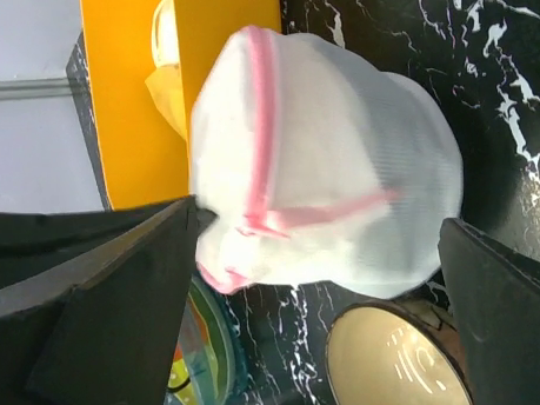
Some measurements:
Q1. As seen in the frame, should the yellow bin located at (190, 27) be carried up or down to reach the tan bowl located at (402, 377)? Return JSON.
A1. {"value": "down"}

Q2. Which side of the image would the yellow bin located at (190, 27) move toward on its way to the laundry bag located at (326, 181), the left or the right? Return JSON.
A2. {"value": "right"}

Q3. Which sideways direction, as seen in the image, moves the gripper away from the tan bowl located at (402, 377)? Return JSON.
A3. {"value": "left"}

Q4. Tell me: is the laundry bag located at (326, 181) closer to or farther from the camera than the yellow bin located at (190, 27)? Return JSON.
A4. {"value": "closer"}

